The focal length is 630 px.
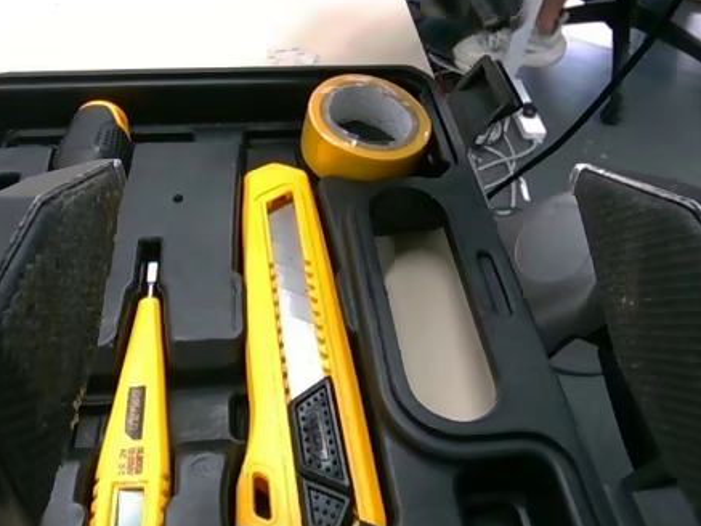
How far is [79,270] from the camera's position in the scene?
0.262ft

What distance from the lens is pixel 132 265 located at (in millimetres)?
198

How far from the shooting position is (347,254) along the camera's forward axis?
0.668 feet

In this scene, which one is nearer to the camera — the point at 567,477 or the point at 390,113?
the point at 567,477

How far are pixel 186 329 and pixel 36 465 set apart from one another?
11.5 cm

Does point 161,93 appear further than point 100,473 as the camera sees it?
Yes

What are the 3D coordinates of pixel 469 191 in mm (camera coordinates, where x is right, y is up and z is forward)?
(42, 26, 225)

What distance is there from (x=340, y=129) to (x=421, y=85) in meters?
0.057

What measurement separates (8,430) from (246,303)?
132 millimetres

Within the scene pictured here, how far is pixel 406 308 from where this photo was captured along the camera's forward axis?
0.212 m

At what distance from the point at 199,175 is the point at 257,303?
0.063 meters

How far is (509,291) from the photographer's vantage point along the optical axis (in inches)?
7.76

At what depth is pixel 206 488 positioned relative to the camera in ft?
0.515

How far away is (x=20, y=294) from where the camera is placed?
0.206 feet

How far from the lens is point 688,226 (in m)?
0.074

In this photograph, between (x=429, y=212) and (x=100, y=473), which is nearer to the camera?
(x=100, y=473)

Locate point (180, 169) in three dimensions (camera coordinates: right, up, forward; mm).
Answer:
(-63, 35, 230)
